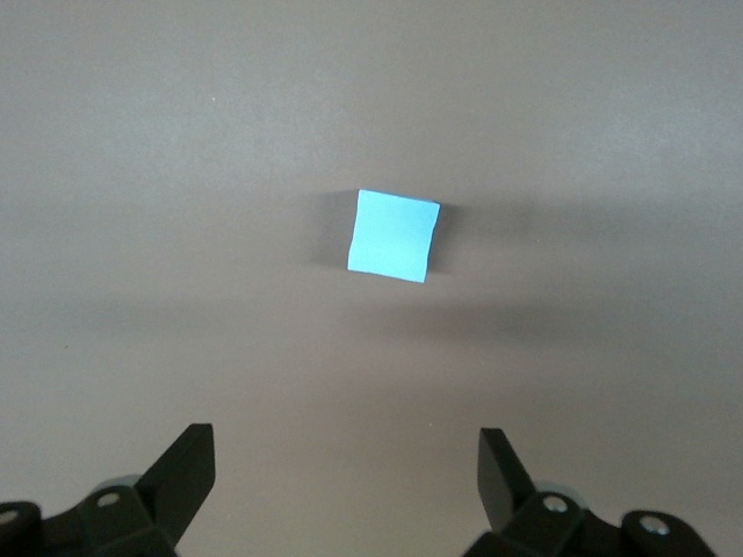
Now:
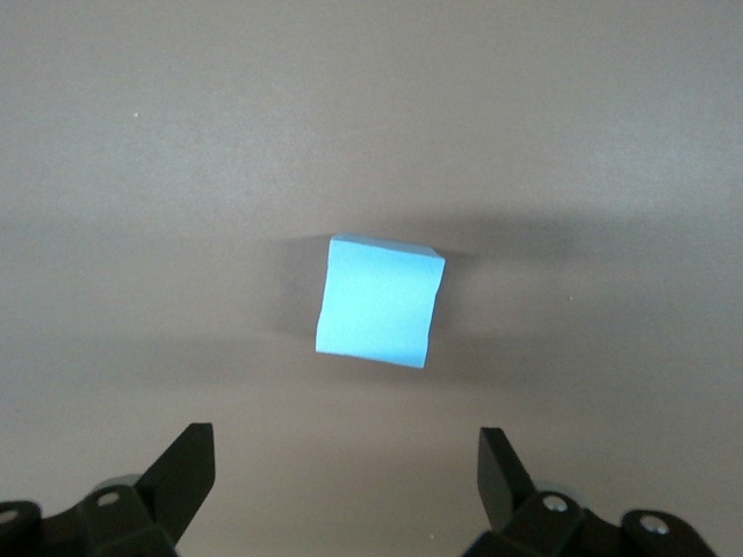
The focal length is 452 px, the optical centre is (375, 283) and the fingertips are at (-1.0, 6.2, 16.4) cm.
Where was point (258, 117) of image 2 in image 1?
[304, 101]
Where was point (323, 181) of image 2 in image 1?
[352, 149]
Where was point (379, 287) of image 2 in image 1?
[393, 224]
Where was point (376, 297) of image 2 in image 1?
[391, 231]
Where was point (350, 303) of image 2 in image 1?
[372, 235]
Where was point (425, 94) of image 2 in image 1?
[429, 83]
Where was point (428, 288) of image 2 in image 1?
[428, 224]
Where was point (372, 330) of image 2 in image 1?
[387, 254]
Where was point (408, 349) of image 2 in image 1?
[412, 268]
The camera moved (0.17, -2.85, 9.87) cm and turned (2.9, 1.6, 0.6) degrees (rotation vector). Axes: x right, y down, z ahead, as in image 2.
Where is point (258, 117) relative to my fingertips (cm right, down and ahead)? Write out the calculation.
In image 1: (304, 101)
Lens distortion: small
With the camera's turn undone = (304, 101) rotated by (-2.9, -1.6, -0.6) degrees = (291, 127)
Disparity in x = 291 − 258 = 33 px
Pixels from centre = 291 − 375 = -84 px
Depth = (focal length × move right − pixels from centre × move ahead) ÷ disparity = (452 × 0.17 − (-84) × 9.87) ÷ 33 = (76.84 − (-829.08)) ÷ 33 = 905.92 ÷ 33 = 27.5 cm
Right of the camera = (x − centre x) × depth ÷ focal length = (258 − 375) × 27.5 ÷ 452 = -7.1 cm
Down from the camera = (y − centre y) × depth ÷ focal length = (117 − 283) × 27.5 ÷ 452 = -10.1 cm
Offset = (right, down, depth) − fingertips = (-7.1, -10.1, 27.5) − (-1.0, 6.2, 16.4) = (-6.1, -16.3, 11.1) cm
Between the fingers? no
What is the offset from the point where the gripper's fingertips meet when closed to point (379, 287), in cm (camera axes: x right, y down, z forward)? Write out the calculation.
In image 1: (393, 224)
Lens distortion: small
With the camera's turn undone = (393, 224) rotated by (-2.9, -1.6, -0.6) degrees = (380, 247)
Disparity in y = 247 − 287 = -40 px
Pixels from centre = 247 − 283 = -36 px
Depth = (focal length × move down − pixels from centre × move ahead) ÷ disparity = (452 × (-2.85) − (-36) × 9.87) ÷ (-40) = (-1288.2 − (-355.32)) ÷ (-40) = -932.88 ÷ (-40) = 23.3 cm
Right of the camera = (x − centre x) × depth ÷ focal length = (379 − 375) × 23.3 ÷ 452 = 0.2 cm
Down from the camera = (y − centre y) × depth ÷ focal length = (287 − 283) × 23.3 ÷ 452 = 0.2 cm
Offset = (right, down, depth) − fingertips = (0.2, 0.2, 23.3) − (-1.0, 6.2, 16.4) = (1.2, -6.0, 6.9) cm
Between the fingers? no
